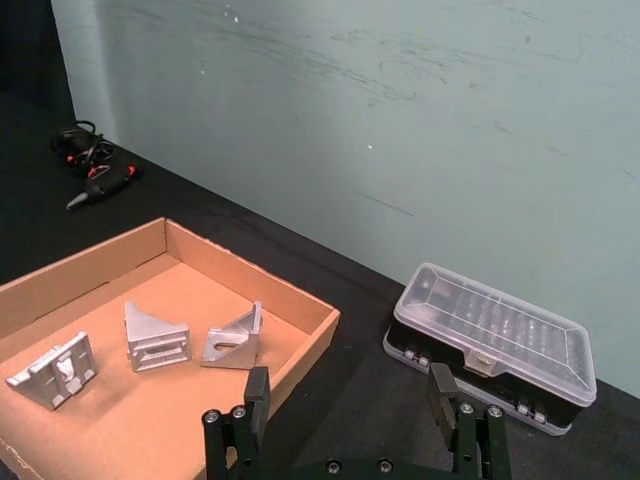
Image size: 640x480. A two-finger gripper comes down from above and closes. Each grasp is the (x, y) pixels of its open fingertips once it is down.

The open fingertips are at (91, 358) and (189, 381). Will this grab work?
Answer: No

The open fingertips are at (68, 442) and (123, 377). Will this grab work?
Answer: No

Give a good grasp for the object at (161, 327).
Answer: [[109, 337], [200, 361]]

